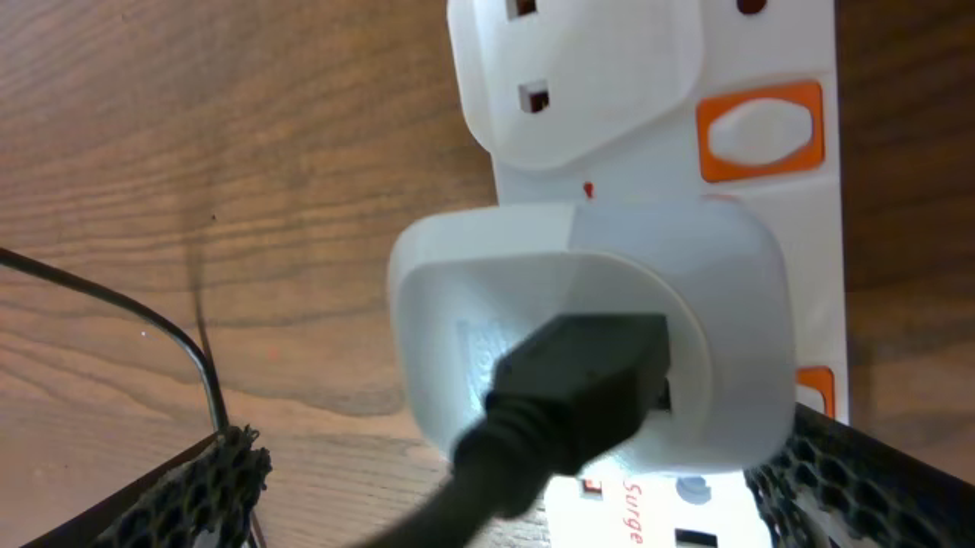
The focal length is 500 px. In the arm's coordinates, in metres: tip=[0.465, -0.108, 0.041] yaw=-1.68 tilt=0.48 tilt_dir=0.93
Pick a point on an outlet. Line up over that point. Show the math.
Outlet: pixel (576, 67)
Where the gripper would land: (558, 362)
Error right in the image ≈ 0.010 m
Error up in the image ≈ 0.073 m
Image right, in the arm's axes = (cos(yaw), sin(yaw)) = (cos(-1.68), sin(-1.68)) = (-0.109, -0.994)
Image up, in the arm's axes = (-sin(yaw), cos(yaw)) = (0.994, -0.109)
Move = error right · image right + error up · image up = 0.010 · (-0.109, -0.994) + 0.073 · (0.994, -0.109) = (0.071, -0.018) m
Target = tip + move = (0.465, -0.108) + (0.071, -0.018) = (0.536, -0.126) m
Distance to move = √(0.071² + (-0.018)²) = 0.073 m
Lined up before moving (within 0.02 m)? 0.073 ≥ 0.02, so no
